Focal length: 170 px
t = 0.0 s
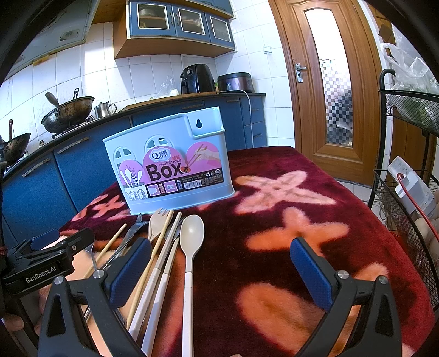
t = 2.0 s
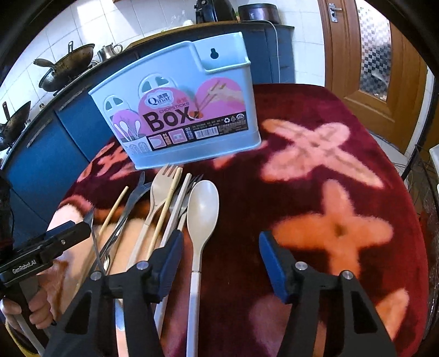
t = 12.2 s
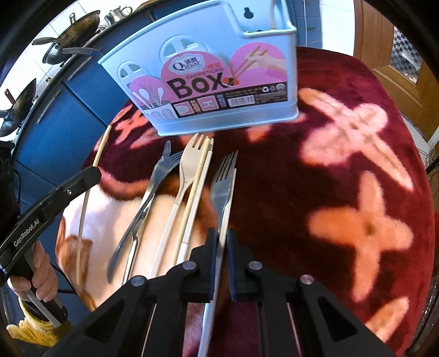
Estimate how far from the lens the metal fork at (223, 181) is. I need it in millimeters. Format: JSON {"answer_mm": 142}
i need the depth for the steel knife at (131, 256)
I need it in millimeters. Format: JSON {"answer_mm": 142}
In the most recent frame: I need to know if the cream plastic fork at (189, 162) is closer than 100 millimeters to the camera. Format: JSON {"answer": false}
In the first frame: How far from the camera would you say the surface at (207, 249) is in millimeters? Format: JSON {"answer_mm": 164}
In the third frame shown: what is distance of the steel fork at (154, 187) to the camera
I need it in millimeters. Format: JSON {"answer_mm": 163}
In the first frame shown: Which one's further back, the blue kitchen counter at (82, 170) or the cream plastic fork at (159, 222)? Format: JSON {"answer": "blue kitchen counter"}
